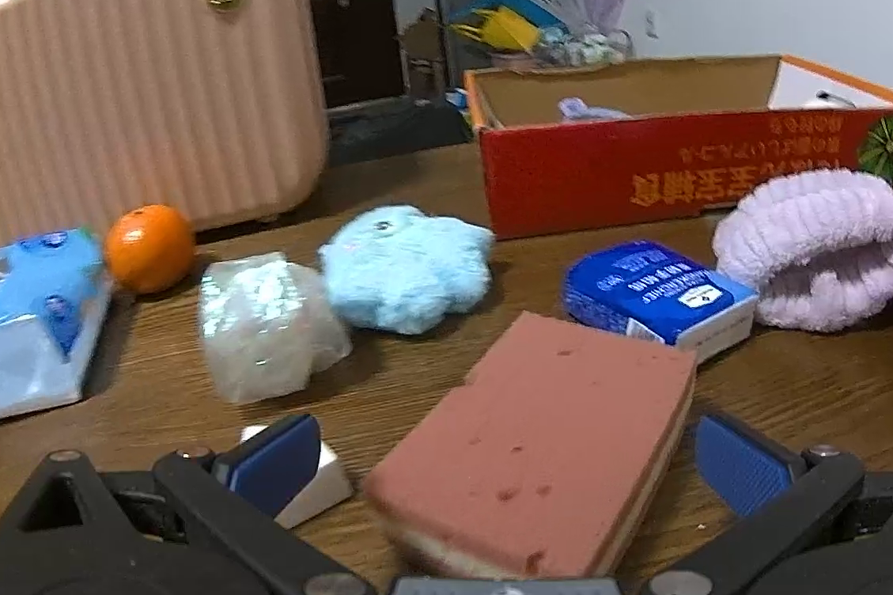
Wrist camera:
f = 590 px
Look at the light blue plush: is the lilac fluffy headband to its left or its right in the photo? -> right
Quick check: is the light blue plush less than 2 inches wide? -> no
